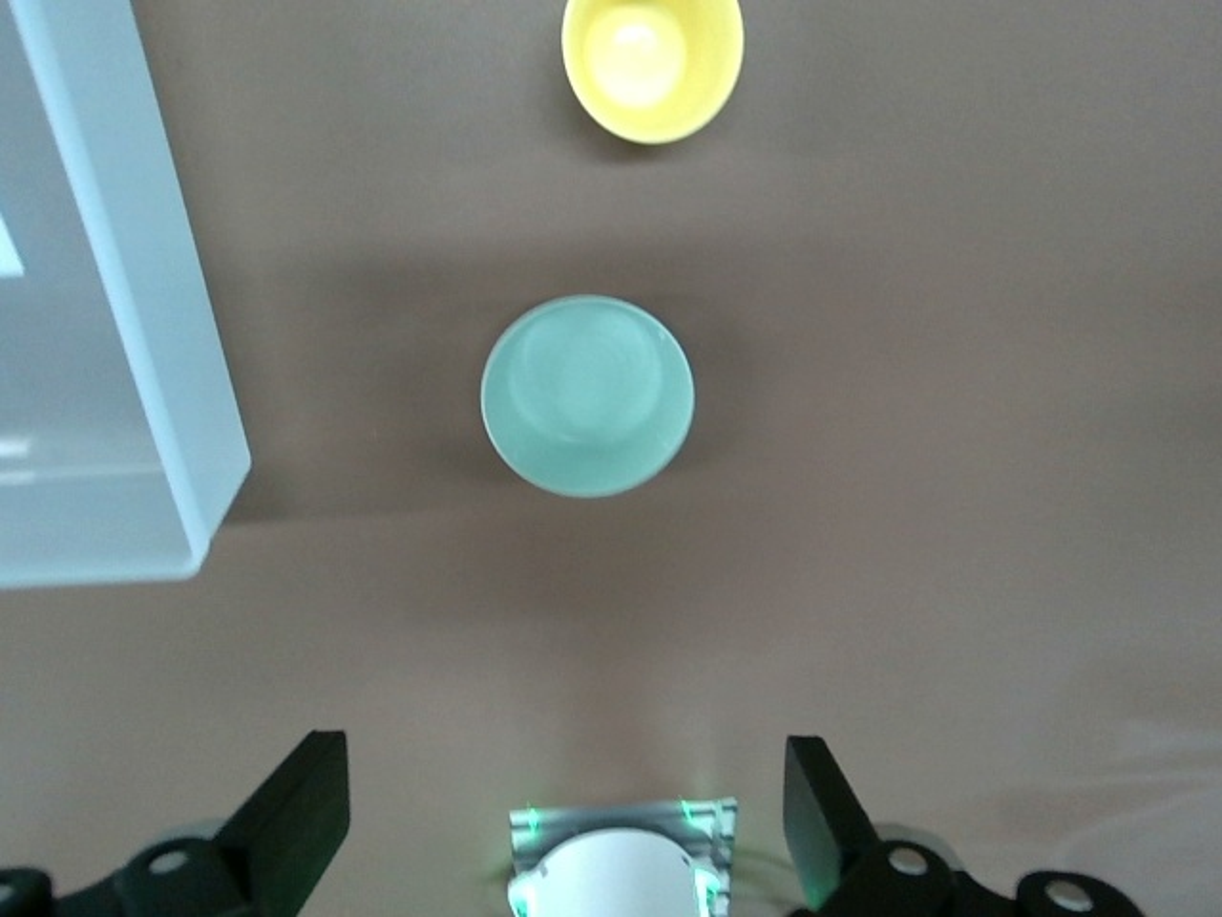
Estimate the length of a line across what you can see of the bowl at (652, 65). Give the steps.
True size ≈ 8.2 cm
Edge pixels: (568, 71), (739, 71)
Size in pixels = 739 - 568 = 171 px
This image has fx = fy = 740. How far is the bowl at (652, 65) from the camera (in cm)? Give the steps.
Distance = focal length · true size / size in pixels = 740 · 8.2 / 171 = 35.5 cm
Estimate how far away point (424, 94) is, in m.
0.388
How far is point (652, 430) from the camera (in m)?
0.474
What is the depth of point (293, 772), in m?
0.130
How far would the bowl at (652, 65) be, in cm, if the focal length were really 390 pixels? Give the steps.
Distance = focal length · true size / size in pixels = 390 · 8.2 / 171 = 18.7 cm
